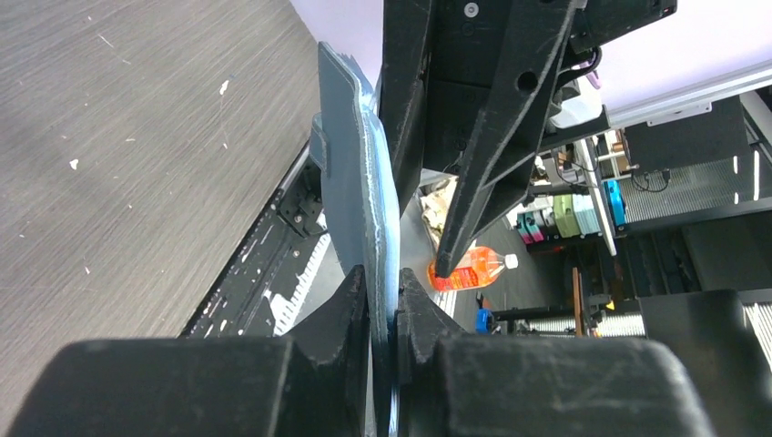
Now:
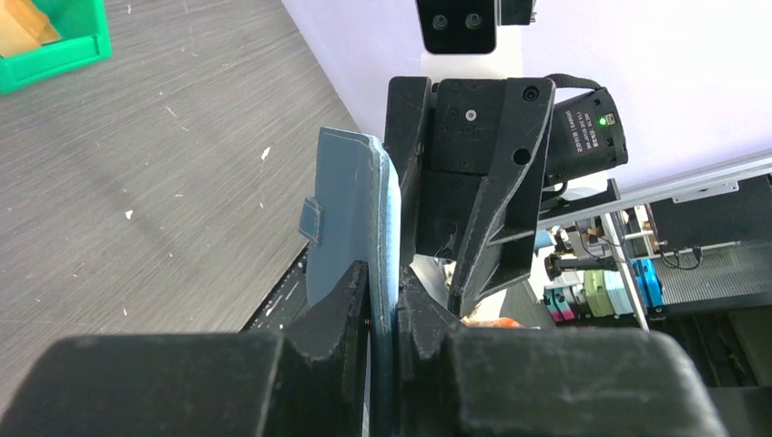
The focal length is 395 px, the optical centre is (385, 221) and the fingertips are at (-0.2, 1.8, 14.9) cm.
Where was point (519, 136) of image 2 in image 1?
[526, 54]
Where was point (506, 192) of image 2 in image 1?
[505, 131]
